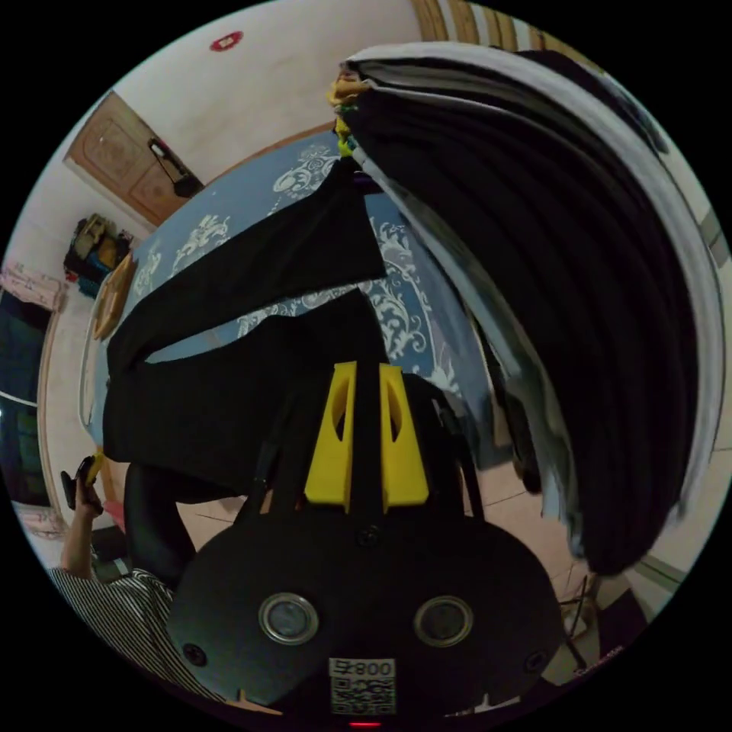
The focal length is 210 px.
**Question:** Tell me the distance from the viewpoint to point <213, 349>. In centimetres, please.
**Answer:** approximately 33.7 cm

**Question:** Tell me the distance from the viewpoint to point <239, 316>. In centimetres, please.
**Answer:** approximately 33.9 cm

**Question:** Tell me the distance from the viewpoint to point <204, 378>. In centimetres, please.
**Answer:** approximately 32.4 cm

**Question:** Tell me the distance from the viewpoint to point <271, 316>. In centimetres, please.
**Answer:** approximately 30.7 cm

**Question:** Tell me the distance from the viewpoint to point <442, 364>. In centimetres, please.
**Answer:** approximately 26.1 cm

**Question:** Tell me the distance from the viewpoint to point <326, 235>. In centimetres, please.
**Answer:** approximately 32.3 cm

**Question:** Compute the norm of the vector from point <271, 316> to point <213, 349>. In centimetres, please.
**Answer:** approximately 14.7 cm

**Question:** Quick one: depth of point <548, 455>? In centimetres, please.
**Answer:** approximately 9.8 cm

